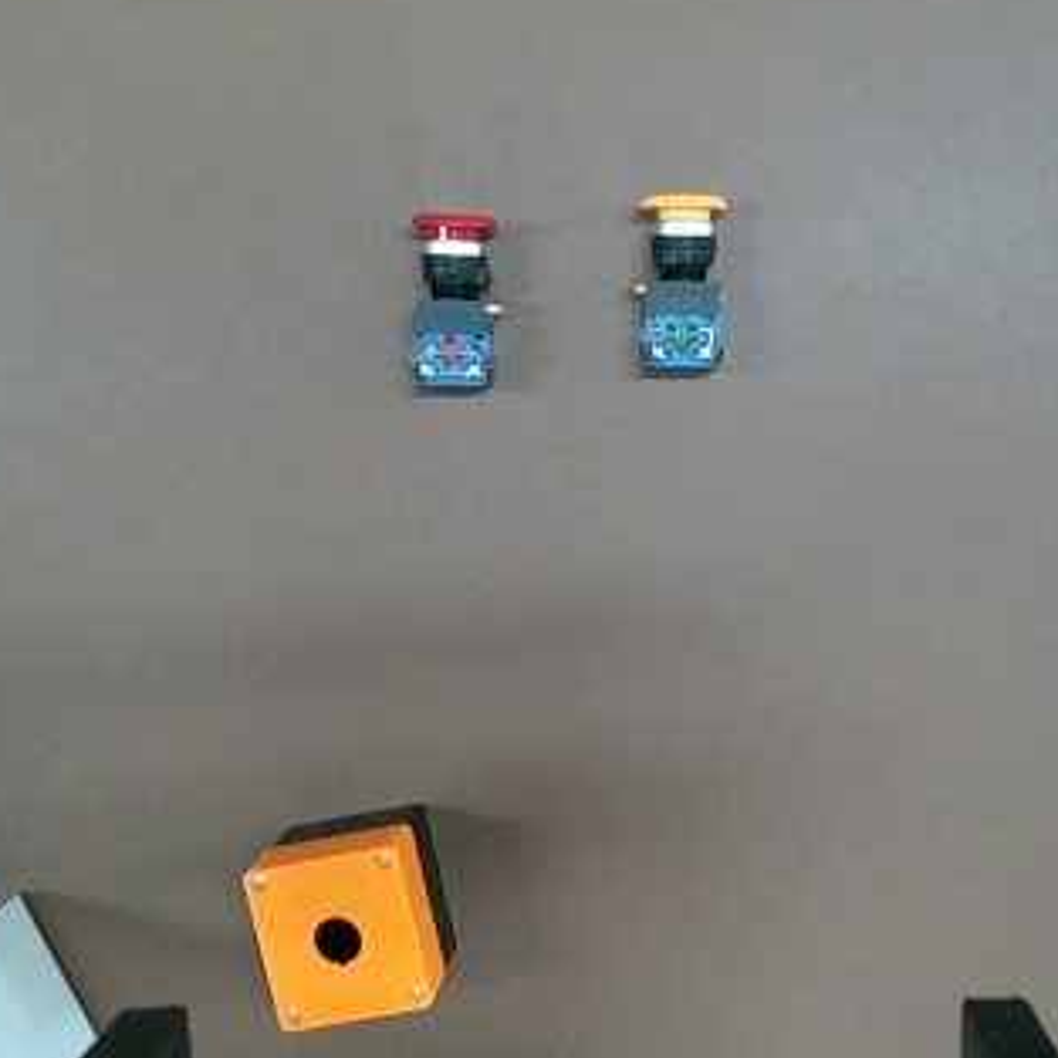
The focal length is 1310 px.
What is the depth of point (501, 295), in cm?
61.1
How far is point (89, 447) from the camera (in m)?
0.62
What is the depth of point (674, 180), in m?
0.60
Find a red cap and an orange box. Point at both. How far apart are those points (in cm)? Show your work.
Red cap: at (441, 224), depth: about 58.0 cm
Orange box: at (353, 917), depth: about 58.2 cm
Offset in the image plane: about 31.1 cm
Depth offset = 58.2 - 58.0 = 0.2 cm
Distance = sqrt(offset in the image plane^2 + depth offset^2) = sqrt(31.1^2 + 0.2^2) = 31.1 cm
